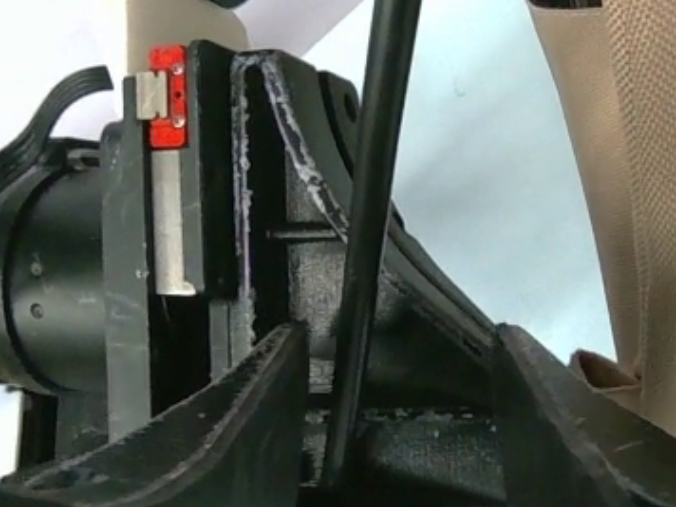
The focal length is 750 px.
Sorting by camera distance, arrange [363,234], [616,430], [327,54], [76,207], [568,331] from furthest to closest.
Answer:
[327,54], [568,331], [76,207], [363,234], [616,430]

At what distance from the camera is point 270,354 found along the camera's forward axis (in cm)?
12.3

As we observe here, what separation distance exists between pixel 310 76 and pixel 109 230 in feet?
0.175

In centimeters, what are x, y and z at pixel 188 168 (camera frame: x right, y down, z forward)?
(-2.9, -1.7, 14.8)

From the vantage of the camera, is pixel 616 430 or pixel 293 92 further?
pixel 293 92

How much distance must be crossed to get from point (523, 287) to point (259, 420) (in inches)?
11.47

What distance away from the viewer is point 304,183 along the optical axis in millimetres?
154

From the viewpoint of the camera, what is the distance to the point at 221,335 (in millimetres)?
155

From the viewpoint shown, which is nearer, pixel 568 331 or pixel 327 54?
pixel 568 331

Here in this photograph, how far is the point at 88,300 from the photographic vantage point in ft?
0.547

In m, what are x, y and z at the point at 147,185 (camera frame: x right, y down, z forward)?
(-0.037, -0.013, 0.151)

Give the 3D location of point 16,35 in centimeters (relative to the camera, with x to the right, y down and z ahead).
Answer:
(-21.5, -14.7, 51.8)

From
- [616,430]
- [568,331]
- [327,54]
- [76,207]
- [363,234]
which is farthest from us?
[327,54]

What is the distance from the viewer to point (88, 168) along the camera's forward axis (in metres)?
0.185

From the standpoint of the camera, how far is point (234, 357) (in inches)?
6.04

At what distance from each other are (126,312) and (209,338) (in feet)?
0.057

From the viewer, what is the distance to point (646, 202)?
0.131 metres

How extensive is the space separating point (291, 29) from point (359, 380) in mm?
484

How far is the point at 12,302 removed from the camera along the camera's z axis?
173 mm

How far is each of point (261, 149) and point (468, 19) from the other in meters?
0.348

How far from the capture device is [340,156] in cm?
16.6

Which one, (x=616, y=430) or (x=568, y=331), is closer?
(x=616, y=430)
